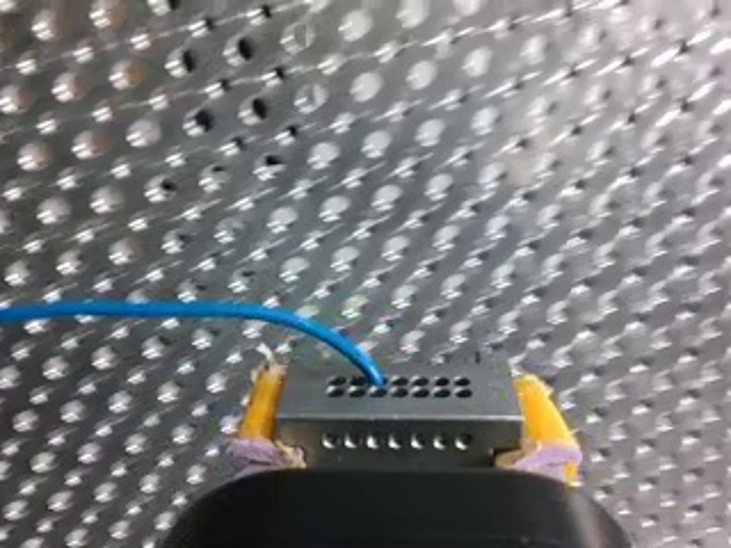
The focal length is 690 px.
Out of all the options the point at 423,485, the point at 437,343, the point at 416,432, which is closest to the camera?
the point at 423,485

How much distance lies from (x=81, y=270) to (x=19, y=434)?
79mm

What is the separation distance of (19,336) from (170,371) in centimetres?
5.8

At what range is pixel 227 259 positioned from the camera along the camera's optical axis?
10.42 inches

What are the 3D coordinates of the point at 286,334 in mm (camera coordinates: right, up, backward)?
(-31, -24, -275)

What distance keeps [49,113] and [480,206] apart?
157mm

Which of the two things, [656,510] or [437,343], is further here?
[656,510]

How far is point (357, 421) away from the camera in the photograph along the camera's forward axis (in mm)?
120

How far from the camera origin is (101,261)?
264 mm

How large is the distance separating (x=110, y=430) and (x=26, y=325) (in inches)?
2.14

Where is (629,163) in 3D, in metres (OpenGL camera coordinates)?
(0.098, 0.041, -0.254)

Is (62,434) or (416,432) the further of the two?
(62,434)

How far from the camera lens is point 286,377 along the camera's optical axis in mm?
132

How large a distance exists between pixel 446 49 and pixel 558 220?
7.6 centimetres

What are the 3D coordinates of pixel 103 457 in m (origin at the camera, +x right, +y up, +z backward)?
(-0.109, -0.077, -0.292)

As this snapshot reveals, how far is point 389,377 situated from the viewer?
13.1 centimetres

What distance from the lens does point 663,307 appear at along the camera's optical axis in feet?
0.895

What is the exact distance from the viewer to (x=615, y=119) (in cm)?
24.9

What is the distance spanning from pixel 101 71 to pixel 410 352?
15.3 centimetres

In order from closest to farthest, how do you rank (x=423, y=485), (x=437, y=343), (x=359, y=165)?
(x=423, y=485)
(x=359, y=165)
(x=437, y=343)

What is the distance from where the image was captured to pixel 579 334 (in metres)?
0.277

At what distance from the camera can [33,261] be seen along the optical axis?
26.4cm
